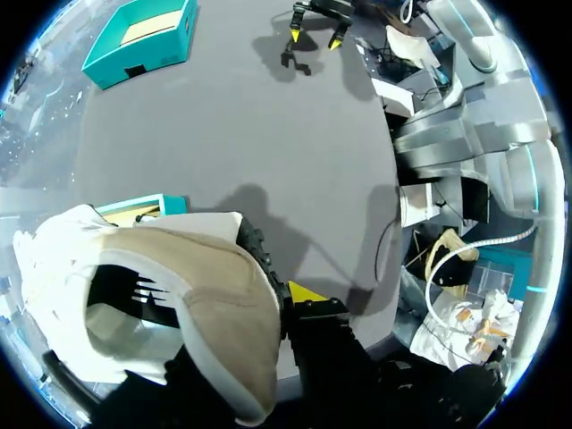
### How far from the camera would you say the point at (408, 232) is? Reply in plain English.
About 154.0 cm.

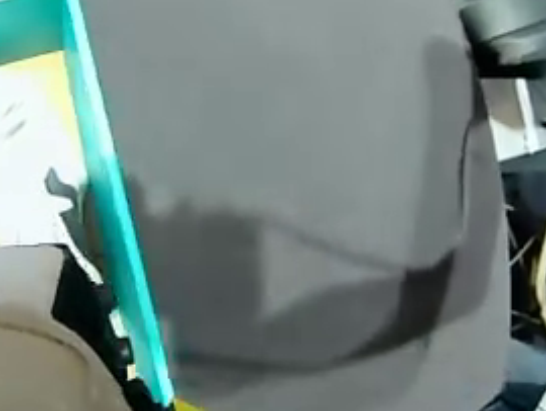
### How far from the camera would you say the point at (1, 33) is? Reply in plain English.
About 28.3 cm.

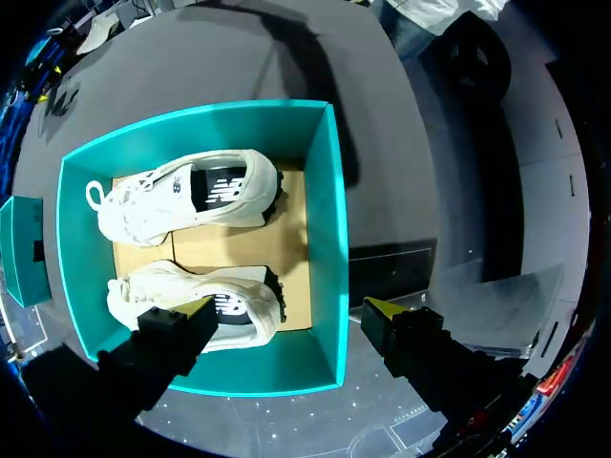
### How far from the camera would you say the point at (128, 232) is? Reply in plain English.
About 19.3 cm.

